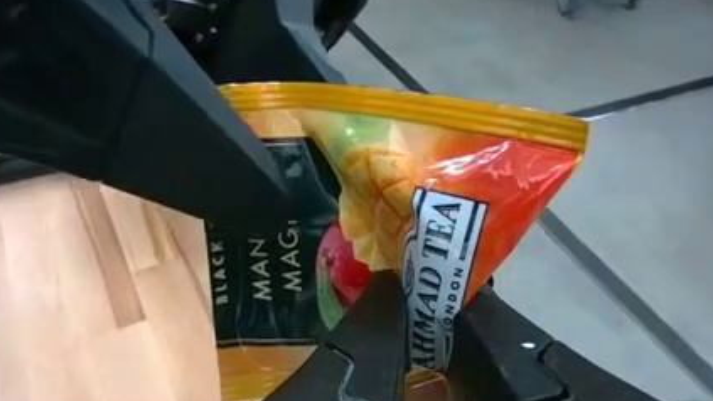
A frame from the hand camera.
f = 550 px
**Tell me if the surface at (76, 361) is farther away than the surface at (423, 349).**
yep

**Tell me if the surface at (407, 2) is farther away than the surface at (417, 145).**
yep

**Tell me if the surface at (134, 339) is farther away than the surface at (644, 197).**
nope

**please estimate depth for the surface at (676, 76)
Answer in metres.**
2.732

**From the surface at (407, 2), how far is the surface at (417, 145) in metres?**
3.045

